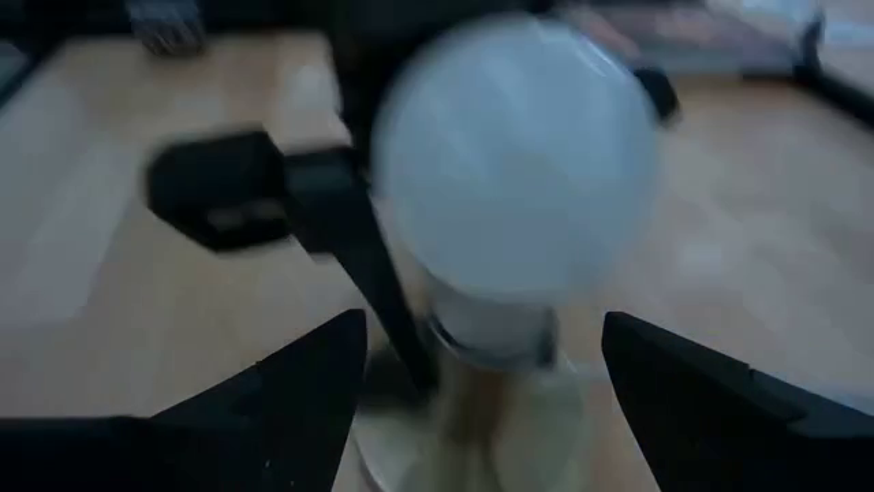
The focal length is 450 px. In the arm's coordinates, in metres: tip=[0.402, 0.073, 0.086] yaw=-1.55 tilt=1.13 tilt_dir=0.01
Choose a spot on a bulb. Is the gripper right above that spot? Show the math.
Bulb: at (512, 163)
Where the gripper would land: (481, 324)
Gap right in the image: about 0.002 m
Gap up in the image: about 0.005 m
Image right, in the arm's axes = (cos(yaw), sin(yaw)) = (cos(-1.55), sin(-1.55)) = (0.021, -1.000)
Image up, in the arm's axes = (-sin(yaw), cos(yaw)) = (1.000, 0.021)
Move = gap right * image right + gap up * image up = 0.002 * (0.021, -1.000) + 0.005 * (1.000, 0.021) = (0.005, -0.002) m
Goal = tip + move = (0.402, 0.073) + (0.005, -0.002) = (0.407, 0.071) m
Distance to move = sqrt(0.005^2 + (-0.002)^2) = 0.005 m
Lined up (within 0.02 m)? 0.005 < 0.02, so yes
